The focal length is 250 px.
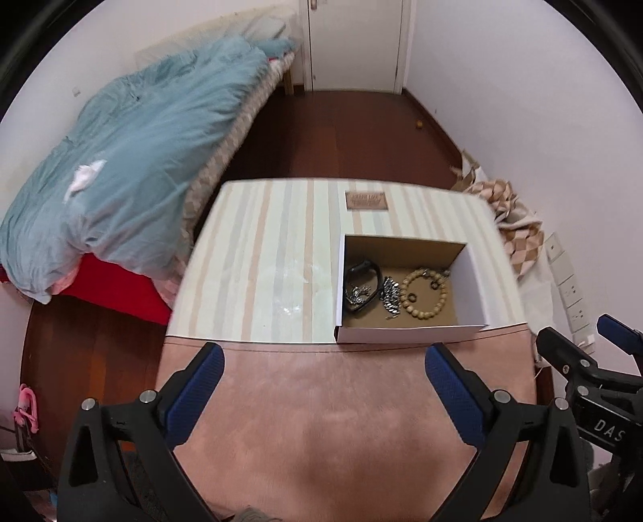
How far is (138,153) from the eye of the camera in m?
0.33

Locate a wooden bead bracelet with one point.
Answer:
[426, 291]

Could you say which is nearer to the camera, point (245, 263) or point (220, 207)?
point (245, 263)

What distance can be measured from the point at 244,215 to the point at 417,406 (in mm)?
409

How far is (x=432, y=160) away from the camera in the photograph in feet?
4.11

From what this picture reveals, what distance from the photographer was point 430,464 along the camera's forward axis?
0.22 metres

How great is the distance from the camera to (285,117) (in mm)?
1541

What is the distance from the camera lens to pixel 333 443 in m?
0.24

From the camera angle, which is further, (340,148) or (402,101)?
(402,101)

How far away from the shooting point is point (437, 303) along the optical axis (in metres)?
0.33

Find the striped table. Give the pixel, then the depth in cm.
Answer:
(261, 261), 37.2 cm

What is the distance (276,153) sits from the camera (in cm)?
127.1

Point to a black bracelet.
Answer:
[363, 283]

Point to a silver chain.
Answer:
(391, 298)

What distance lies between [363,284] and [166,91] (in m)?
1.26

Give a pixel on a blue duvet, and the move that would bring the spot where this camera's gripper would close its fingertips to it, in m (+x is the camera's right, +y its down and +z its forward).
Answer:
[132, 160], offset (-0.350, -0.240, 0.186)

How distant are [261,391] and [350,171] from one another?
1.14 meters

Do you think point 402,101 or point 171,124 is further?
point 402,101

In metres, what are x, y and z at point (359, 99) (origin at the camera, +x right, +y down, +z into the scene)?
(0.307, -1.486, 1.727)

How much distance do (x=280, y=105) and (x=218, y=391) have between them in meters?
2.11

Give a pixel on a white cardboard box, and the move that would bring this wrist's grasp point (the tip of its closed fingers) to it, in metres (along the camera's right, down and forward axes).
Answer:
(406, 333), offset (0.092, 0.033, 0.128)

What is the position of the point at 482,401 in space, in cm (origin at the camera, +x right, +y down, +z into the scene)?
(5.4, 4.4, 6.3)

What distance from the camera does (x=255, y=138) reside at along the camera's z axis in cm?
138.4
